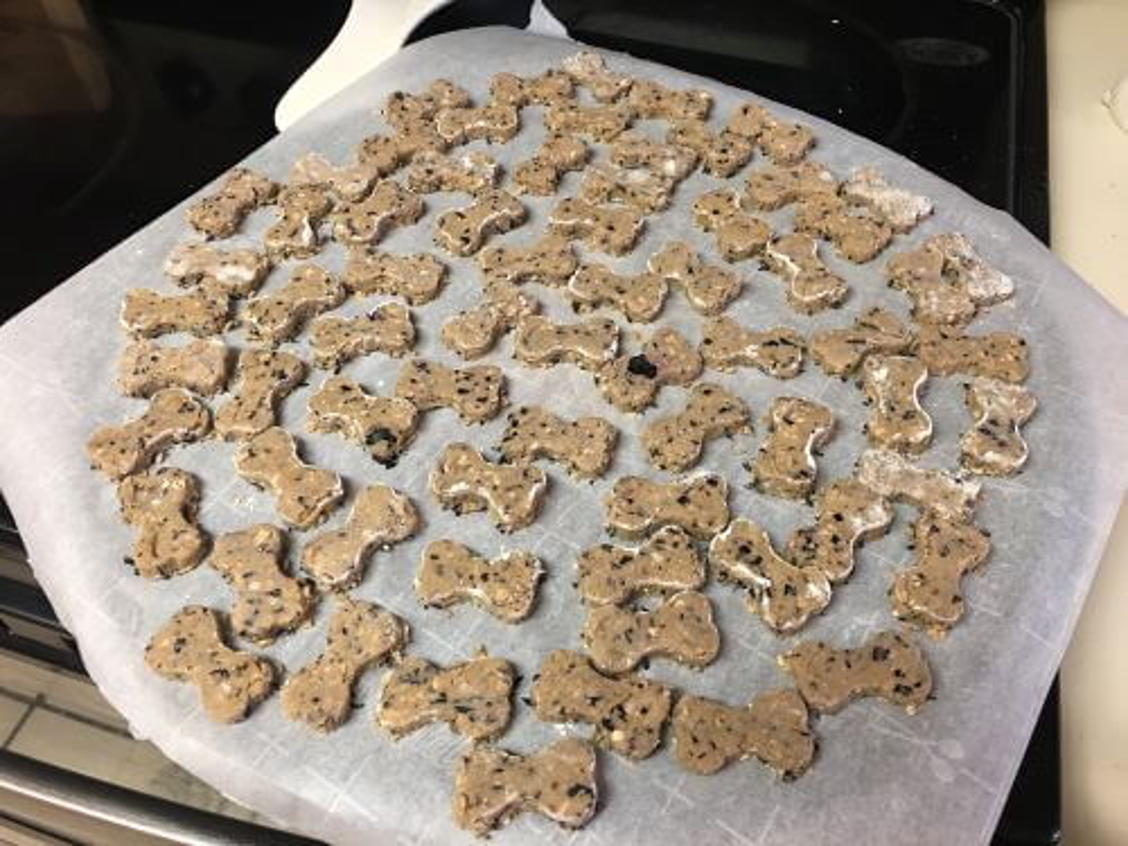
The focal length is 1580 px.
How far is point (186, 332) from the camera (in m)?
0.604
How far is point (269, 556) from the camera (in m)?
0.529
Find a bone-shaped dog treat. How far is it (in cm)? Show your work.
Position in the image: (860, 673)
Edges: (779, 664), (930, 673)
Apparent span = sqrt((930 - 779)^2 + (673 - 664)^2) = 151 px
Actual span ≈ 4.8 cm
Distance = focal length * actual span / apparent span = 1580 * 4.8 / 151 = 50.2 cm
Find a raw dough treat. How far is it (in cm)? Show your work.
Position in the image: (524, 786)
Edges: (454, 792), (594, 777)
Apparent span = sqrt((594 - 454)^2 + (792 - 777)^2) = 141 px
Actual span ≈ 4.2 cm
Distance = focal length * actual span / apparent span = 1580 * 4.2 / 141 = 47.1 cm
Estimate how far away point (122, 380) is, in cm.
57.9
